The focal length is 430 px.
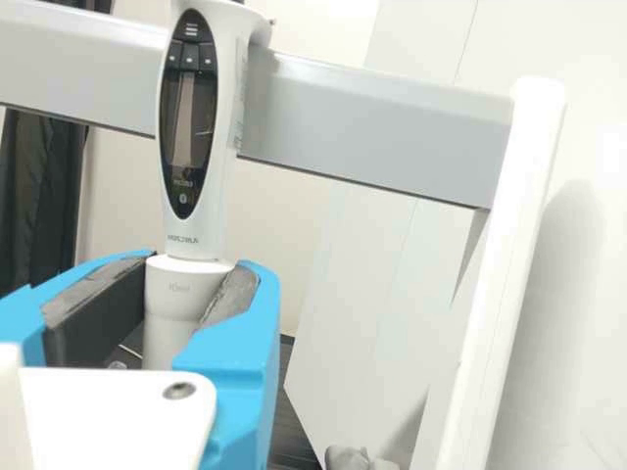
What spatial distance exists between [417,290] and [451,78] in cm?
15.6

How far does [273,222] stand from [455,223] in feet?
2.554

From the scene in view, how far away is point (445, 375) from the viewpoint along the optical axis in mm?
197

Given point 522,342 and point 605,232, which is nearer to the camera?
point 605,232

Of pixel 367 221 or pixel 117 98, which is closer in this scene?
pixel 117 98

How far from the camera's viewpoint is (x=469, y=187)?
0.191 metres

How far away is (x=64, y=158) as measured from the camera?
1038 mm

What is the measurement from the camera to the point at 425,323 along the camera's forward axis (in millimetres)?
299

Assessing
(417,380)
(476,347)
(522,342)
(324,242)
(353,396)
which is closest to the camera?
(476,347)

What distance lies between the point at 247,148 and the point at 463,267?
120 millimetres

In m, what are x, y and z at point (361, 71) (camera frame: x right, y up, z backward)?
(0.020, 0.074, -0.193)

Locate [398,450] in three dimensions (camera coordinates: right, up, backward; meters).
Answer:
(0.058, -0.155, -0.308)

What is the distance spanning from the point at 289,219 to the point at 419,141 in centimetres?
84.6

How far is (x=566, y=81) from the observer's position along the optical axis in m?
0.229

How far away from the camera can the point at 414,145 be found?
191 millimetres

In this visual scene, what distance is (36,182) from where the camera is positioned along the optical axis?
113.8 centimetres

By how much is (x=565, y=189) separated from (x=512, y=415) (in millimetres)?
126

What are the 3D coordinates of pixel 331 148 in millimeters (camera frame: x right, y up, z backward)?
(6, 39, -194)

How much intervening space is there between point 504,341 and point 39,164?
1.262 metres

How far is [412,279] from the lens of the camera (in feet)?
1.050

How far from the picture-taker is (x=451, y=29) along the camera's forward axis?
12.48 inches

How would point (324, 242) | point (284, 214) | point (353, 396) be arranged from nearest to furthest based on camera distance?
point (353, 396)
point (324, 242)
point (284, 214)
